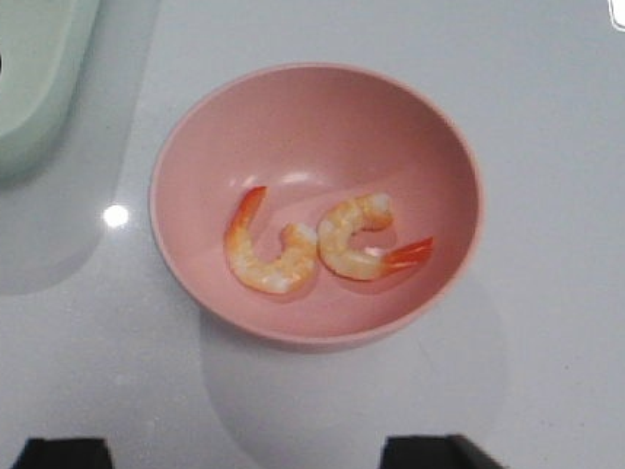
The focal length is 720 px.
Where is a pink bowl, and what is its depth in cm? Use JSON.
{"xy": [319, 133], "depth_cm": 34.1}
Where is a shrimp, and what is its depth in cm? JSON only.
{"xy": [284, 274], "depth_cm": 33.0}
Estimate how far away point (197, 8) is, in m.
0.423
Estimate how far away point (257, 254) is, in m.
0.339
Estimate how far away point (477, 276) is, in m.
0.341
